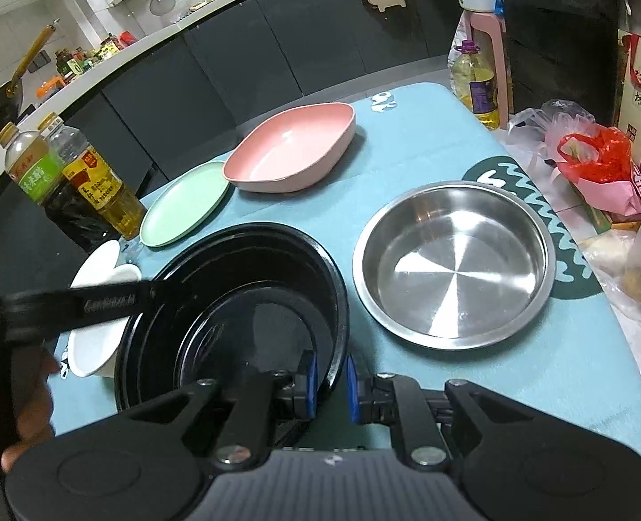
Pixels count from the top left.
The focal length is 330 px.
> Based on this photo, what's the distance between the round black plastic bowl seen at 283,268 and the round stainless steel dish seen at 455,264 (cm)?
Estimated: 11.7 cm.
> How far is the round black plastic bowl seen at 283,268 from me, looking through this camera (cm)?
The camera is 20.1 cm from the round black plastic bowl seen at 283,268.
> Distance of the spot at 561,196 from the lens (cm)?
Approximately 80.3 cm.
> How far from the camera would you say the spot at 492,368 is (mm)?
Maybe 165 mm.
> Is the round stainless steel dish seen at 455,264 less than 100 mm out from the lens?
no
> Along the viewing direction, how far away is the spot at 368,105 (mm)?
I'd estimate 405 mm.
